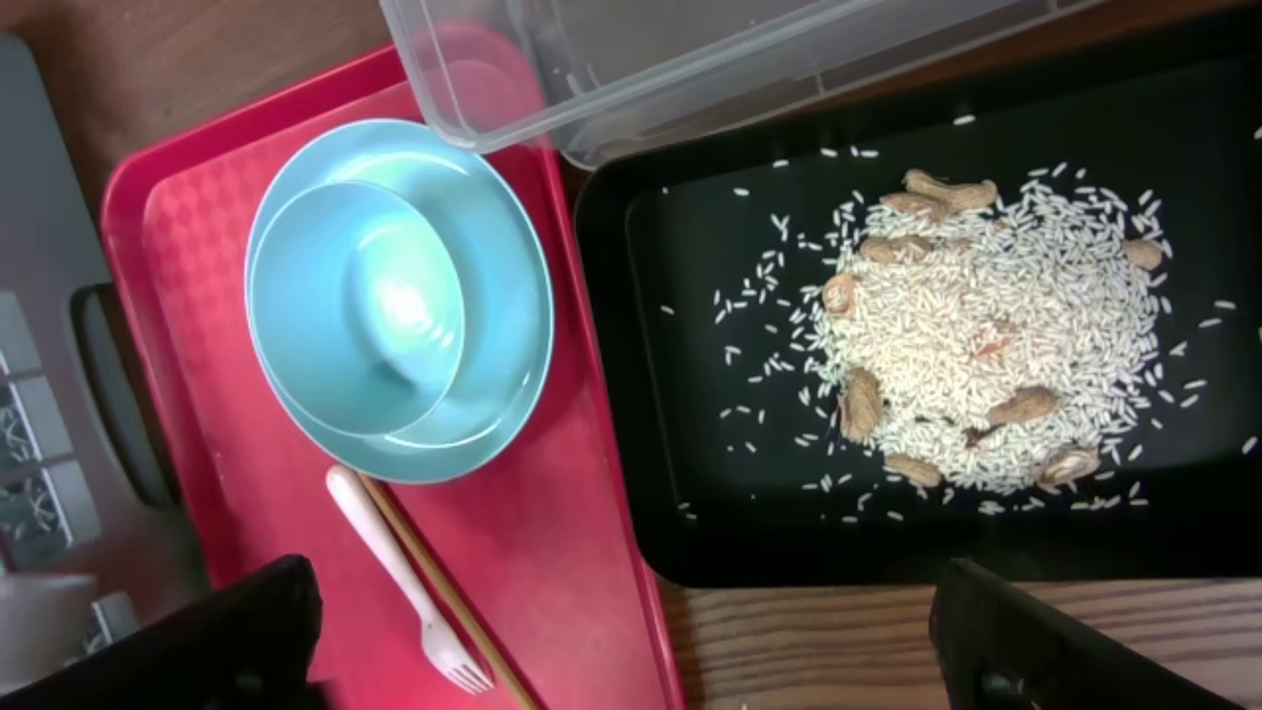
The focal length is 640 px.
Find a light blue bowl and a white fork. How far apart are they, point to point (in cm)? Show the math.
Light blue bowl: pixel (357, 304), depth ≈ 34.8 cm
White fork: pixel (448, 657), depth ≈ 36.5 cm
Offset in the image plane ≈ 20.6 cm
Depth offset = 36.5 − 34.8 = 1.7 cm
Straight-line distance = √(offset in the image plane² + depth offset²) = √(20.6² + 1.7²) = 20.7 cm
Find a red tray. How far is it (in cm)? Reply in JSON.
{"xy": [523, 525], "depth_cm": 34.6}
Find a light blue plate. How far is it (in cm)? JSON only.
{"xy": [387, 154], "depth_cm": 31.9}
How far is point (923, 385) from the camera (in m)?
0.269
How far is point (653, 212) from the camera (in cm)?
29.4
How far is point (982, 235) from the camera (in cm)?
25.3
